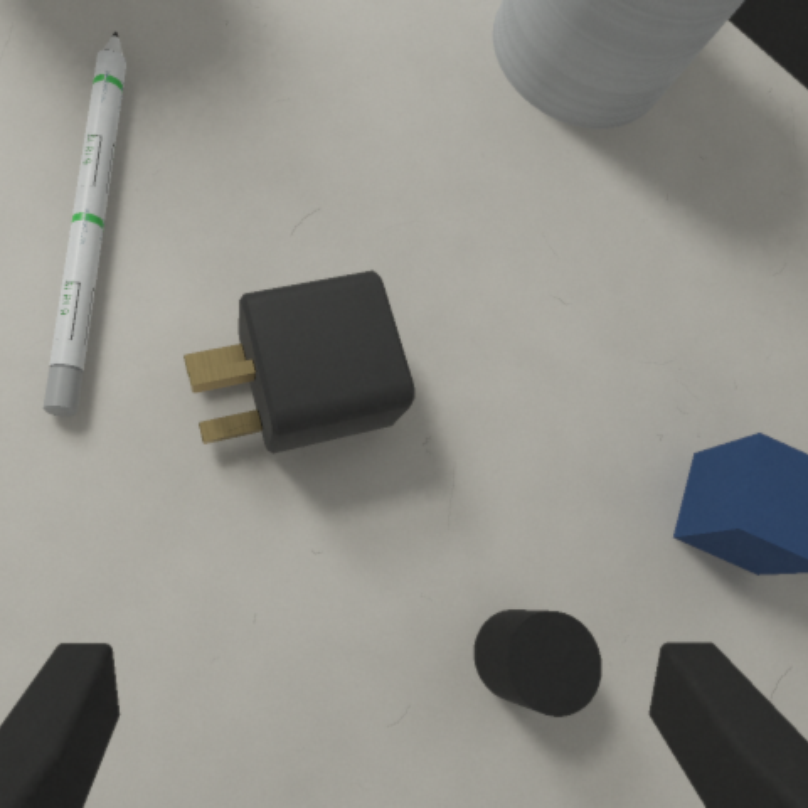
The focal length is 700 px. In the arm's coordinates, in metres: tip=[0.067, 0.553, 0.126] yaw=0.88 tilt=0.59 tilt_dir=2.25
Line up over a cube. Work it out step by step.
Cube: at (765, 507)
Where the gripper would land: (317, 645)
Offset right in the image ≈ 0.129 m
Offset up in the image ≈ 0.040 m
Image right, in the arm's axes = (cos(yaw), sin(yaw)) = (cos(0.88), sin(0.88)) = (0.637, 0.771)
Image up, in the arm's axes = (-sin(yaw), cos(yaw)) = (-0.771, 0.637)
Move = offset right · image right + offset up · image up = 0.129 · (0.637, 0.771) + 0.040 · (-0.771, 0.637) = (0.051, 0.125) m
New position = tip + move = (0.067, 0.553) + (0.051, 0.125) = (0.118, 0.678) m
Length of the move = √(0.051² + 0.125²) = 0.135 m
Lined up already (within 0.02 m)? 0.135 ≥ 0.02, so no
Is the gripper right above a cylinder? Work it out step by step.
Cylinder: at (539, 660)
Where the gripper would land: (317, 645)
Offset right in the image ≈ 0.058 m
Offset up in the image ≈ -0.003 m
Image right, in the arm's axes = (cos(yaw), sin(yaw)) = (cos(0.88), sin(0.88)) = (0.637, 0.771)
Image up, in the arm's axes = (-sin(yaw), cos(yaw)) = (-0.771, 0.637)
Move = offset right · image right + offset up · image up = 0.058 · (0.637, 0.771) + (-0.003) · (-0.771, 0.637) = (0.039, 0.043) m
New position = tip + move = (0.067, 0.553) + (0.039, 0.043) = (0.106, 0.596) m
Length of the move = √(0.039² + 0.043²) = 0.058 m
Lined up (within 0.02 m)? 0.058 ≥ 0.02, so no
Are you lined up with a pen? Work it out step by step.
Pen: at (86, 234)
Where the gripper would land: (317, 645)
Offset right in the image ≈ -0.076 m
Offset up in the image ≈ 0.125 m
Image right, in the arm's axes = (cos(yaw), sin(yaw)) = (cos(0.88), sin(0.88)) = (0.637, 0.771)
Image up, in the arm's axes = (-sin(yaw), cos(yaw)) = (-0.771, 0.637)
Move = offset right · image right + offset up · image up = -0.076 · (0.637, 0.771) + 0.125 · (-0.771, 0.637) = (-0.145, 0.021) m
New position = tip + move = (0.067, 0.553) + (-0.145, 0.021) = (-0.078, 0.574) m
Length of the move = √((-0.145)² + 0.021²) = 0.147 m
Lined up (within 0.02 m)? 0.147 ≥ 0.02, so no
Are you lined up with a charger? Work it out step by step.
Charger: at (310, 364)
Where the gripper would land: (317, 645)
Offset right in the image ≈ -0.007 m
Offset up in the image ≈ 0.076 m
Image right, in the arm's axes = (cos(yaw), sin(yaw)) = (cos(0.88), sin(0.88)) = (0.637, 0.771)
Image up, in the arm's axes = (-sin(yaw), cos(yaw)) = (-0.771, 0.637)
Move = offset right · image right + offset up · image up = -0.007 · (0.637, 0.771) + 0.076 · (-0.771, 0.637) = (-0.063, 0.043) m
New position = tip + move = (0.067, 0.553) + (-0.063, 0.043) = (0.004, 0.596) m
Length of the move = √((-0.063)² + 0.043²) = 0.076 m
Lined up (within 0.02 m)? 0.076 ≥ 0.02, so no
